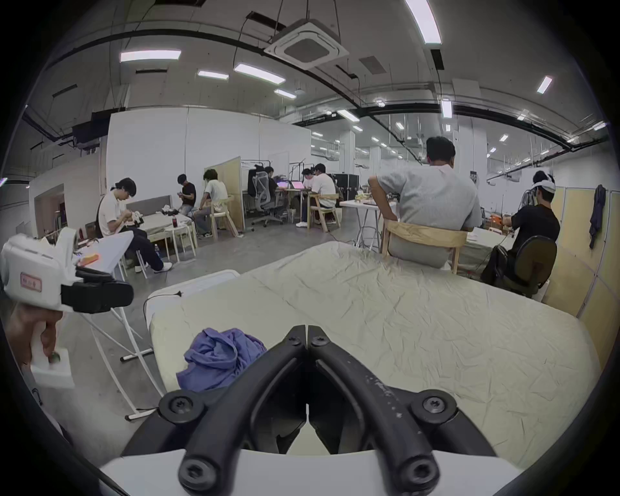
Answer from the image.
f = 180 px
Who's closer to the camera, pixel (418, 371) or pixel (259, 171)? pixel (418, 371)
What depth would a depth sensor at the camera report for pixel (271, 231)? approx. 3.34m
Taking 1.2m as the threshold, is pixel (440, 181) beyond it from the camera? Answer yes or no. no
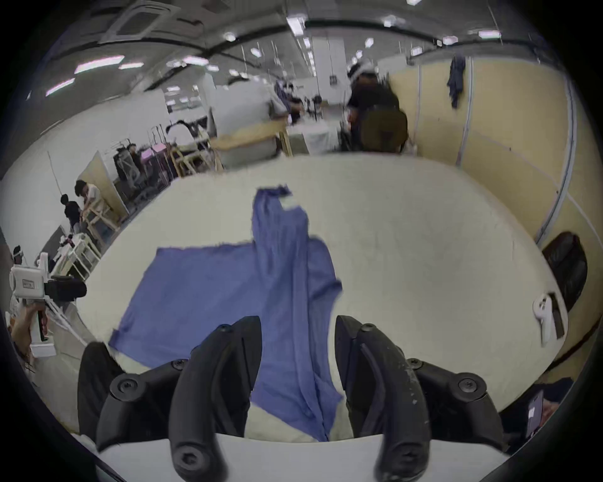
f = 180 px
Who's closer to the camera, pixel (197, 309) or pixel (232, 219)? pixel (197, 309)
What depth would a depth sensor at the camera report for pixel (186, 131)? approx. 2.39m
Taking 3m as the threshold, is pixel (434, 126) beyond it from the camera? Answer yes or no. no
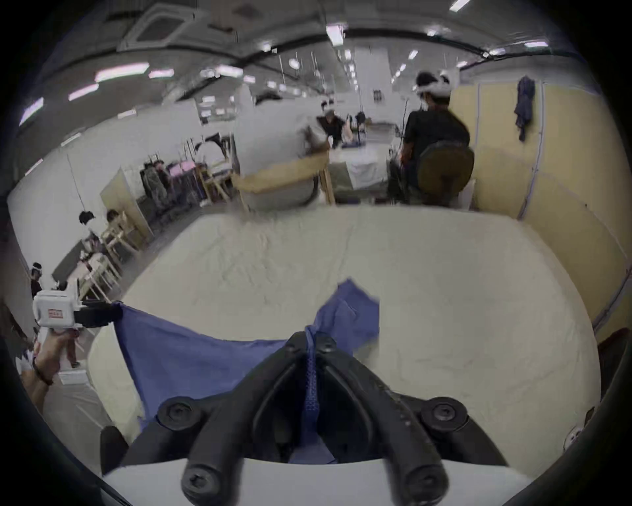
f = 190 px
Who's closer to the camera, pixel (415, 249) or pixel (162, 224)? pixel (415, 249)
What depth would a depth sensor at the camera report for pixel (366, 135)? approx. 4.85m
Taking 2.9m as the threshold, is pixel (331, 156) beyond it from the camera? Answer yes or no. no
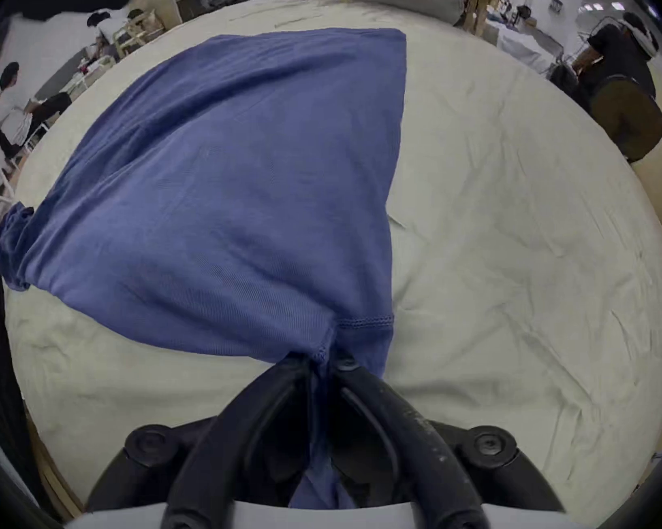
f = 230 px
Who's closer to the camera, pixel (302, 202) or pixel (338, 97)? pixel (302, 202)
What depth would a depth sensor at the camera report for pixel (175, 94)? approx. 0.14m
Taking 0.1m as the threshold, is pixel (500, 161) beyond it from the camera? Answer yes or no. yes
